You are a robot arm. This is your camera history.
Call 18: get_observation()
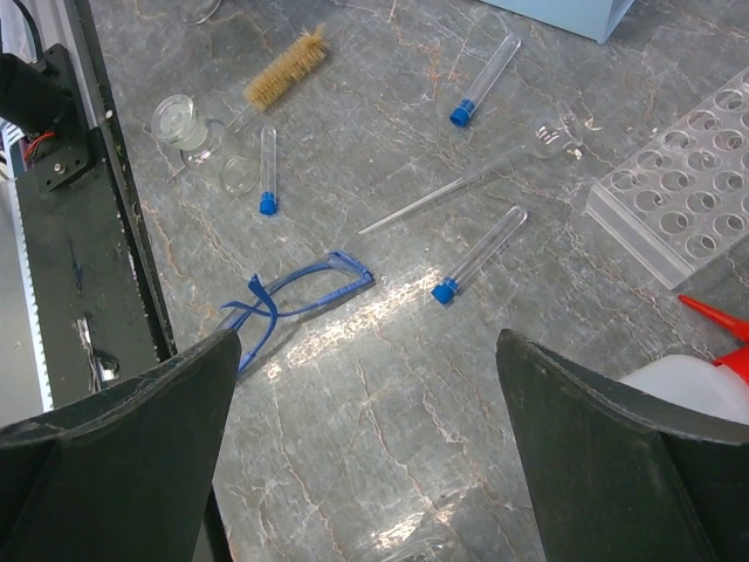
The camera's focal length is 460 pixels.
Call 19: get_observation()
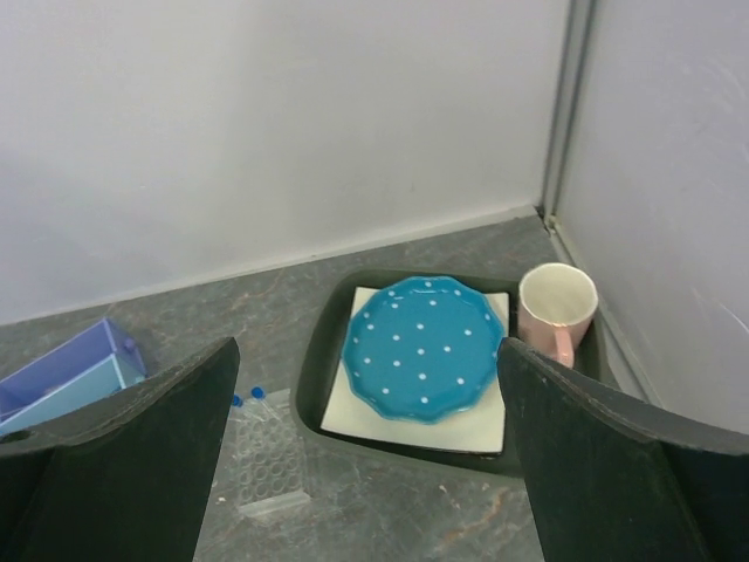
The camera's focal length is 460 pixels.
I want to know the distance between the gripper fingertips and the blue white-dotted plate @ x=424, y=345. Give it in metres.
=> Around 0.428 meters.
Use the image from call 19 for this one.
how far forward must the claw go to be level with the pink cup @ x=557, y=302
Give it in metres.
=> Around 0.234 meters.
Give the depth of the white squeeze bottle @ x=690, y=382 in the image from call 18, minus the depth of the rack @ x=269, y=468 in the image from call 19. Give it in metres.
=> -0.302 meters.
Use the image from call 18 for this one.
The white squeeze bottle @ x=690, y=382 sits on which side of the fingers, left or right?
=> Right.
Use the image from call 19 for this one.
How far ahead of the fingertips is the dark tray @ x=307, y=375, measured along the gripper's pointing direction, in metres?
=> Around 0.203 meters.
